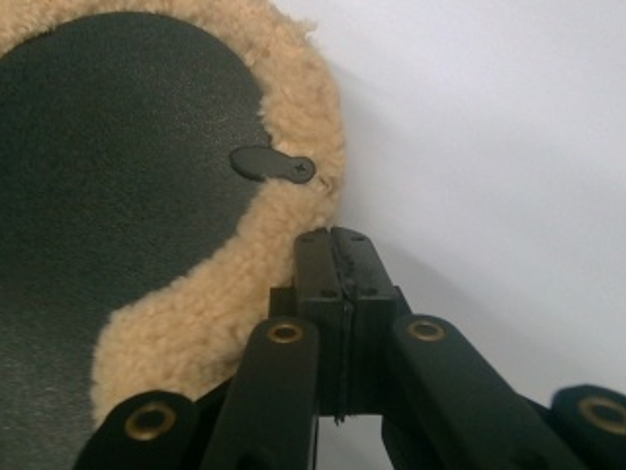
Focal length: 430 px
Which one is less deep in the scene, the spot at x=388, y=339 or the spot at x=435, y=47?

spot at x=388, y=339

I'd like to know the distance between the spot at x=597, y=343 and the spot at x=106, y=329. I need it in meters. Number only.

0.155

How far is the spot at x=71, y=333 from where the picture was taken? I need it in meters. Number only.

0.108

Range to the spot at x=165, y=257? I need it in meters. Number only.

0.119

